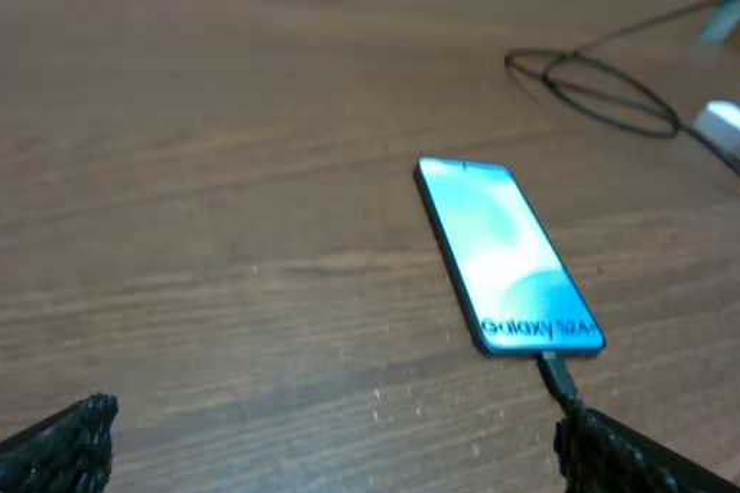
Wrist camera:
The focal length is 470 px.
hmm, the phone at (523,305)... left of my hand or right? right
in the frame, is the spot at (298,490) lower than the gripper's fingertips yes
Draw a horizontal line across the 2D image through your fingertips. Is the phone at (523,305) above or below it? above
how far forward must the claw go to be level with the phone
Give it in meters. 0.150
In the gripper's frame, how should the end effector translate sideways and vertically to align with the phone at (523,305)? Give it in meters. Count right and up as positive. [0.099, -0.063]
